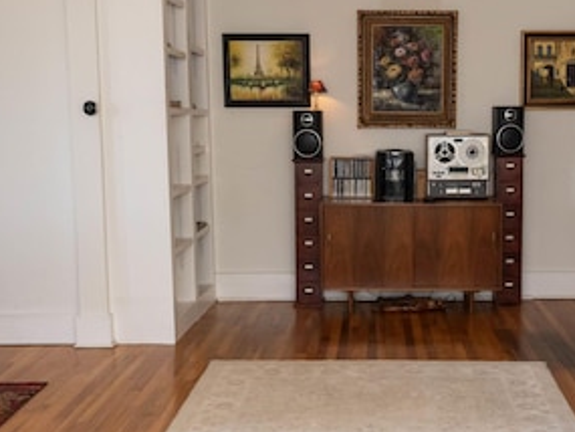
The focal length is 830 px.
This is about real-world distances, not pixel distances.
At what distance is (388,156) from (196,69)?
1404mm

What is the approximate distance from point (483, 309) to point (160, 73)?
8.42 ft

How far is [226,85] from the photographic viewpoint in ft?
19.1

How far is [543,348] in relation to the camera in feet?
14.8

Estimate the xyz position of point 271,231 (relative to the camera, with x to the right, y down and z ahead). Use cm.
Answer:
(-10, 11, 594)

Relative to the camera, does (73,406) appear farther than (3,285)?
No

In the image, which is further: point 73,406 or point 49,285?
point 49,285

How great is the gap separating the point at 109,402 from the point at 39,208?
4.98 ft

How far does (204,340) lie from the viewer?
194 inches

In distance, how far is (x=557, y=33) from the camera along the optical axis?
557 centimetres

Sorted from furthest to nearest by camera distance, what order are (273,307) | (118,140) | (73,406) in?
(273,307) > (118,140) > (73,406)

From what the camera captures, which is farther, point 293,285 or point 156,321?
point 293,285

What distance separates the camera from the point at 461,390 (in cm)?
381

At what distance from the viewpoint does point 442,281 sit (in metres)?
5.39

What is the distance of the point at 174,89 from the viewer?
17.1 feet

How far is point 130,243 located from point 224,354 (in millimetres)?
852

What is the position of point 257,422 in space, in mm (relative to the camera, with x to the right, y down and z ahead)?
(-123, 874, 3518)

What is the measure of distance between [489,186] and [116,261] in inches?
97.9

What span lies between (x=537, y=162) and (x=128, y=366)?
10.2 ft

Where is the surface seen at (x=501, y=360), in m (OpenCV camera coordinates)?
(1.14, 0.77, 4.30)

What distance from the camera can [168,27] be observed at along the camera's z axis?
5.14m

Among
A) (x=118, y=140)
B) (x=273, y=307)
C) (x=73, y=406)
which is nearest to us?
(x=73, y=406)

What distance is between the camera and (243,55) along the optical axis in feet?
19.1
